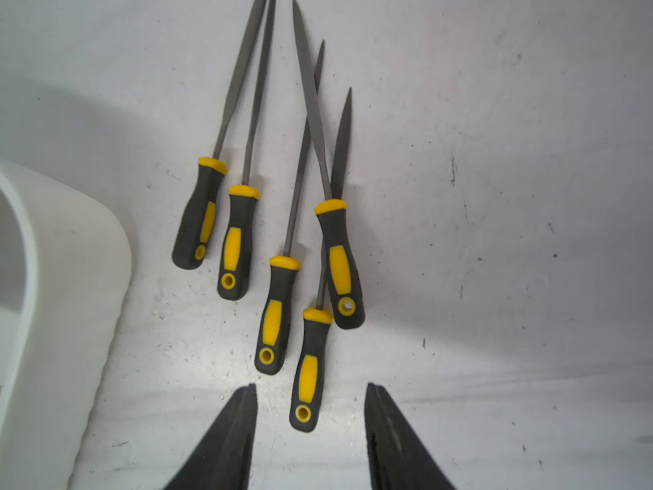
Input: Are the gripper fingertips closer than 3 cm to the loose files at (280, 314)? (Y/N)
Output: N.
